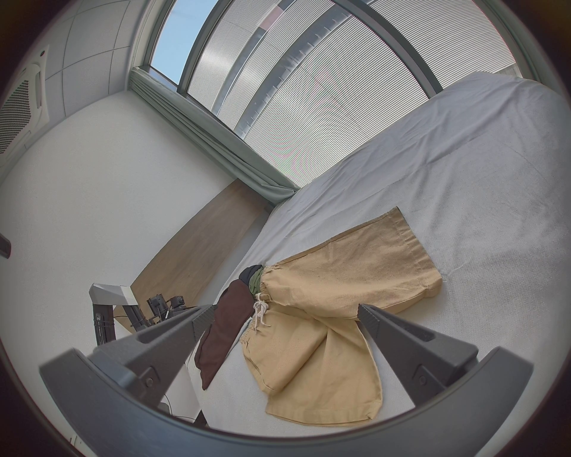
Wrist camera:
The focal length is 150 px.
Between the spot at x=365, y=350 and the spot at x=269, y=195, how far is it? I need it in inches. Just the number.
51.1
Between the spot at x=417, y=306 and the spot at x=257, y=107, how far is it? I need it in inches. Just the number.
57.3
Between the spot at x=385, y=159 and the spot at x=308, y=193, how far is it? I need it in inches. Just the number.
21.3
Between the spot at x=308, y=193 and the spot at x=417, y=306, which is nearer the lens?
spot at x=417, y=306
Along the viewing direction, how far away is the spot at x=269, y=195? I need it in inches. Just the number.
53.0
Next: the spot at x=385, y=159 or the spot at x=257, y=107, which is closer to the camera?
spot at x=385, y=159
